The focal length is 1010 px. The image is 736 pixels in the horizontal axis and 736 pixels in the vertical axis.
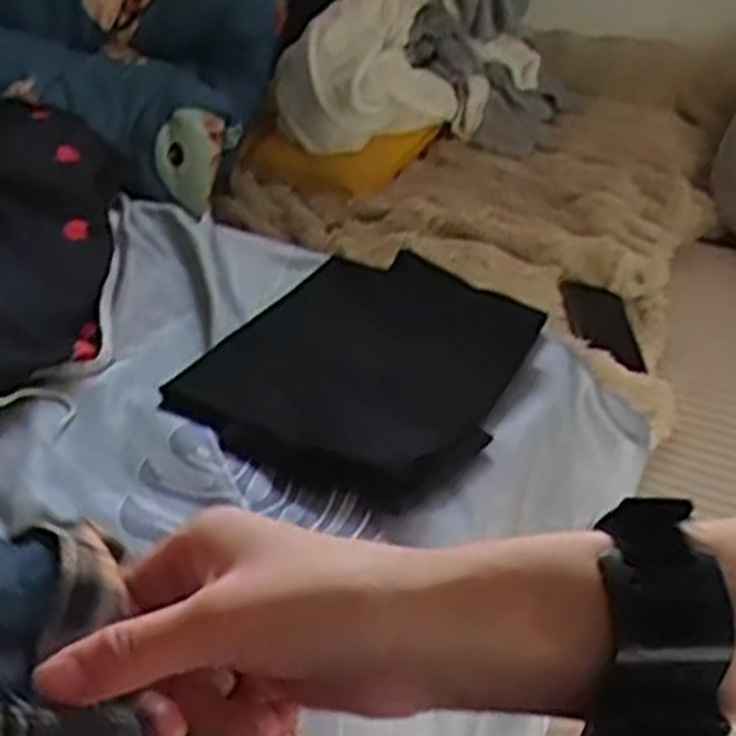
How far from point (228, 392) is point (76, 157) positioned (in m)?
0.420

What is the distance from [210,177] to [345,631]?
1098 millimetres

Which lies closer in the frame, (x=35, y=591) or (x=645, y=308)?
(x=35, y=591)

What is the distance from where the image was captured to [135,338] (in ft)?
3.113

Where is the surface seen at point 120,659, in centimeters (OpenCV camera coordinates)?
(-6.6, 7.8, 26.8)

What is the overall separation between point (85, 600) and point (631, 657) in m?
0.155

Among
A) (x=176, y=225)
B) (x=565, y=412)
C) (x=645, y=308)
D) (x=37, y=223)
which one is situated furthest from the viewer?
(x=645, y=308)

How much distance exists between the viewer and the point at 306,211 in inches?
53.69

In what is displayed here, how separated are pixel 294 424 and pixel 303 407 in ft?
0.077

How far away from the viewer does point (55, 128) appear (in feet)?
3.826

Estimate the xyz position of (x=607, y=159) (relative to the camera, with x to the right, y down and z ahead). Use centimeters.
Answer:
(33.2, -28.8, 142.1)

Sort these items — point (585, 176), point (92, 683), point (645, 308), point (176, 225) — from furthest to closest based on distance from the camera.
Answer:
1. point (585, 176)
2. point (645, 308)
3. point (176, 225)
4. point (92, 683)

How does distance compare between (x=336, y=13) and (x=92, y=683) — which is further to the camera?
(x=336, y=13)

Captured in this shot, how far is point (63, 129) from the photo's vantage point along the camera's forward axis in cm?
117.5

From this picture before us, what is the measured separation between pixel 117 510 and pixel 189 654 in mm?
490

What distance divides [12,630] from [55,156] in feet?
2.987

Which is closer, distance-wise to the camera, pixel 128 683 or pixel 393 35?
pixel 128 683

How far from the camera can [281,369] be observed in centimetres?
84.3

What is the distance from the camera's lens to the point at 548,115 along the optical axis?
1.494 metres

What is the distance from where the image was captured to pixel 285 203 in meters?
1.400

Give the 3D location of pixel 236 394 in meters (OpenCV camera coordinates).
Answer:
(-0.106, 0.022, 0.817)

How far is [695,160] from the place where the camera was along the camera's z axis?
4.736 feet

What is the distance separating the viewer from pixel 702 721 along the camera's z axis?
0.277 m
